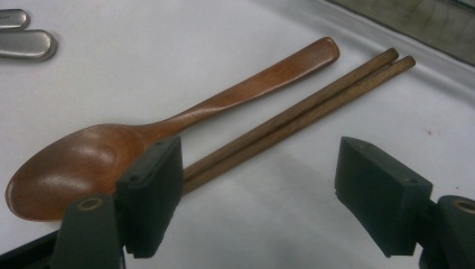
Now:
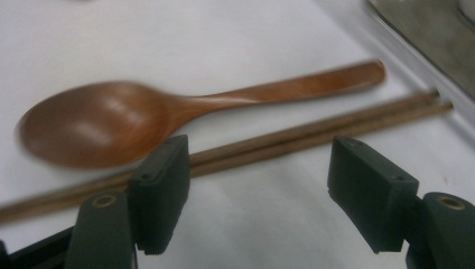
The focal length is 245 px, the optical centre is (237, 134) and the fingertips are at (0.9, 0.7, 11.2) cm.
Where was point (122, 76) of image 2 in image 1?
[92, 122]
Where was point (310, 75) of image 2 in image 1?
[265, 70]
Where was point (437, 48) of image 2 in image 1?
[383, 10]
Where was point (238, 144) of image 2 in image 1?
[214, 153]
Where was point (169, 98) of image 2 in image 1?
[139, 129]
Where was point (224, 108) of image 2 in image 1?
[190, 124]
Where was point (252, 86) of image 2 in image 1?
[213, 96]
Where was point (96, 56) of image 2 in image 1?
[67, 110]
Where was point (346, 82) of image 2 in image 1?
[302, 67]
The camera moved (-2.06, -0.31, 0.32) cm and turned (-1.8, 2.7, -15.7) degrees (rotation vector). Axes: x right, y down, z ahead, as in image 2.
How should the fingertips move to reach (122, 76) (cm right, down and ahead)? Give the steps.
Match in image 1: (92, 122)
Lens distortion: small
Without the rotation = (92, 122) rotated by (1.8, -2.7, 15.7) degrees = (85, 72)
Disparity in x = 85 - 122 = -37 px
Pixels from centre = 85 - 237 = -152 px
Depth = (focal length * move right - pixels from centre * move ahead) / disparity = (245 * (-2.06) - (-152) * 0.32) / (-37) = (-504.7 - (-48.64)) / (-37) = -456.06 / (-37) = 12.3 cm
Right of the camera = (x - centre x) * depth / focal length = (122 - 237) * 12.3 / 245 = -5.8 cm
Down from the camera = (y - centre y) * depth / focal length = (76 - 134) * 12.3 / 245 = -2.9 cm
Offset = (right, down, depth) - fingertips = (-5.8, -2.9, 12.3) - (0.9, 0.7, 11.2) = (-6.7, -3.6, 1.1) cm
Would closing now pinch that exact spot? no
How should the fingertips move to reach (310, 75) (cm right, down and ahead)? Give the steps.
Match in image 1: (265, 70)
Lens distortion: small
Without the rotation = (265, 70) rotated by (1.8, -2.7, 15.7) degrees = (271, 71)
Disparity in x = 271 - 310 = -39 px
Pixels from centre = 271 - 237 = 34 px
Depth = (focal length * move right - pixels from centre * move ahead) / disparity = (245 * (-2.06) - 34 * 0.32) / (-39) = (-504.7 - 10.88) / (-39) = -515.58 / (-39) = 13.2 cm
Right of the camera = (x - centre x) * depth / focal length = (310 - 237) * 13.2 / 245 = 3.9 cm
Down from the camera = (y - centre y) * depth / focal length = (75 - 134) * 13.2 / 245 = -3.2 cm
Offset = (right, down, depth) - fingertips = (3.9, -3.2, 13.2) - (0.9, 0.7, 11.2) = (3.0, -3.9, 2.0) cm
Would closing now pinch that exact spot? no
